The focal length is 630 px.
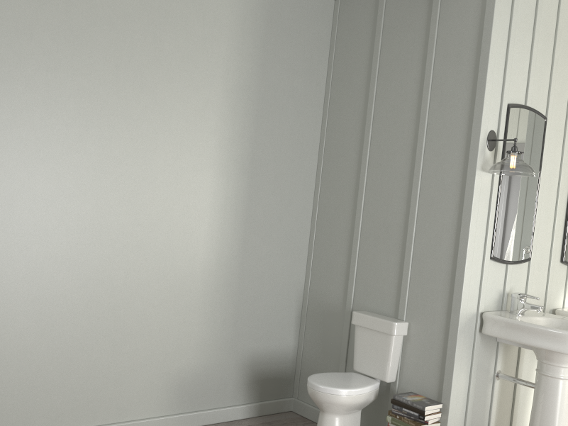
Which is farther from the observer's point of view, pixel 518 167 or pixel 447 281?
pixel 447 281

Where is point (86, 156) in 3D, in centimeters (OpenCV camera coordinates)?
(-99, -29, 311)

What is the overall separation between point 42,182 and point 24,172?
96mm

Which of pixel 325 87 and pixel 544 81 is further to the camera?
pixel 325 87

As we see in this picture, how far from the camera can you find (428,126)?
3.53 metres

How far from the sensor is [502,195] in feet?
11.3

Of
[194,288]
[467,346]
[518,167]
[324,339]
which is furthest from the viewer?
[324,339]

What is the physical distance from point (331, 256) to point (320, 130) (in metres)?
0.84

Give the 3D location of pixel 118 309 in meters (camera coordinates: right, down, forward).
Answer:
(-0.88, 0.51, 3.29)

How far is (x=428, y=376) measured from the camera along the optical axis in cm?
340

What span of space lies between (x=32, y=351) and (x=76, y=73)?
4.54 ft

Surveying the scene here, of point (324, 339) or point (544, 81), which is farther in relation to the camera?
point (324, 339)

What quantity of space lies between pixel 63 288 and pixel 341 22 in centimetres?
241

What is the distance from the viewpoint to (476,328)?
11.1ft

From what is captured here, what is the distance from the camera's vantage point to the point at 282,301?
4.05 meters

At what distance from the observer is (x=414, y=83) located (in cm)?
362

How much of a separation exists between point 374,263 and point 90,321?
165 cm

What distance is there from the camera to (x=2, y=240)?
9.42 feet

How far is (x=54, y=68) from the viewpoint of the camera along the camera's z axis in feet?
9.77

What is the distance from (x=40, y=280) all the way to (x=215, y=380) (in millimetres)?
1269

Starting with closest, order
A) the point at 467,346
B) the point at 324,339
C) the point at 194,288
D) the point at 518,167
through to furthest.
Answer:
the point at 518,167, the point at 467,346, the point at 194,288, the point at 324,339

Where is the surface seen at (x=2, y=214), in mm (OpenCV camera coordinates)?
(-1311, 7, 2864)

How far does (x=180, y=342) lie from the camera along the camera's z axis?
3.56 meters
